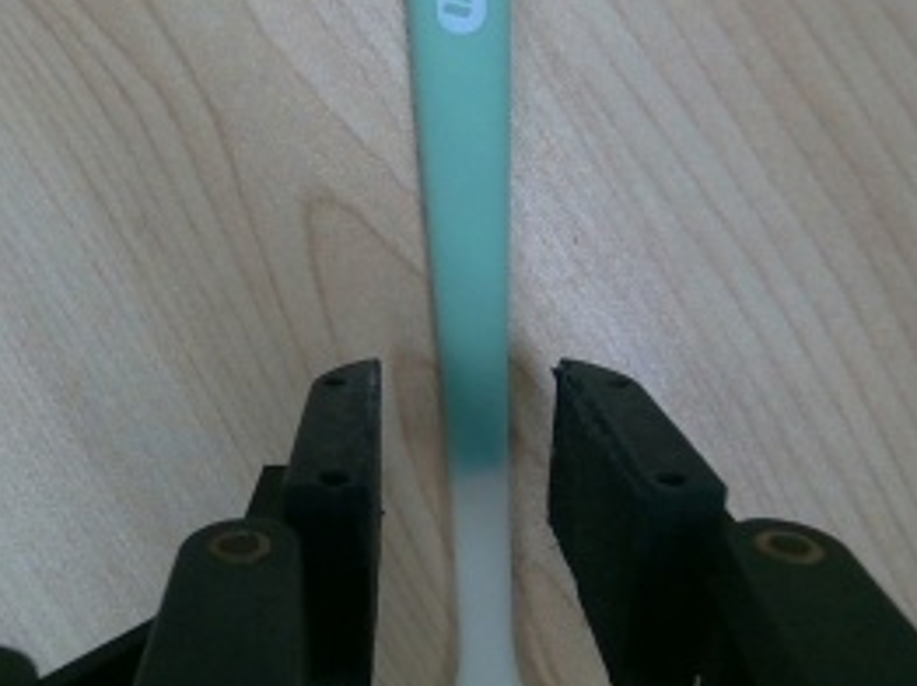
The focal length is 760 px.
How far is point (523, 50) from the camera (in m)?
0.12
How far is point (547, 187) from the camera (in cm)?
12.0
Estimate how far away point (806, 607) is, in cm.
6.1
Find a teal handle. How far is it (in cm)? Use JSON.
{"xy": [474, 278], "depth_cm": 11.9}
